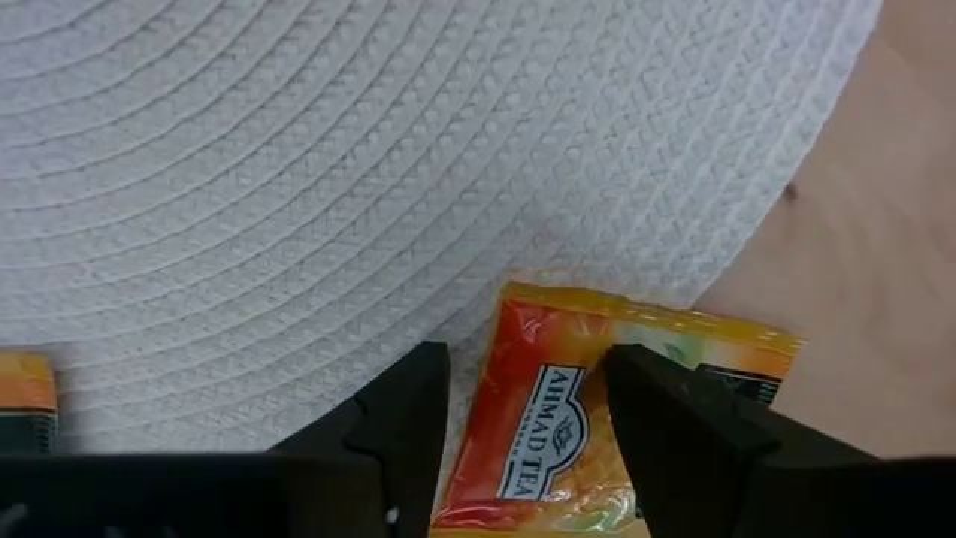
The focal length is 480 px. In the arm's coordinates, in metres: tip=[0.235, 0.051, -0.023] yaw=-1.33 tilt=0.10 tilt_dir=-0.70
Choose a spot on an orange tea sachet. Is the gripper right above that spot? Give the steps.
Orange tea sachet: pixel (541, 426)
Where the gripper would land: (527, 352)
Error right in the image ≈ 0.001 m
Error up in the image ≈ -0.012 m
Image right, in the arm's axes = (cos(yaw), sin(yaw)) = (cos(-1.33), sin(-1.33)) = (0.238, -0.971)
Image up, in the arm's axes = (-sin(yaw), cos(yaw)) = (0.971, 0.238)
Move = error right * image right + error up * image up = 0.001 * (0.238, -0.971) + (-0.012) * (0.971, 0.238) = (-0.011, -0.004) m
New position = tip + move = (0.235, 0.051) + (-0.011, -0.004) = (0.224, 0.047) m
Length of the move = sqrt((-0.011)^2 + (-0.004)^2) = 0.012 m
Lined up (within 0.02 m)? 0.012 < 0.02, so yes
